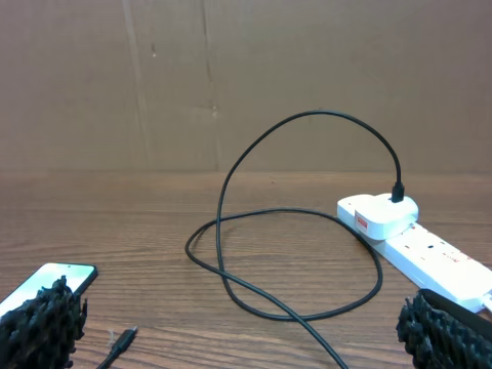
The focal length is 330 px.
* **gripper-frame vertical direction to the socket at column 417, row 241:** down
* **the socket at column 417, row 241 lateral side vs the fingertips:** right
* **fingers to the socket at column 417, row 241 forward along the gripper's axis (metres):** 0.233
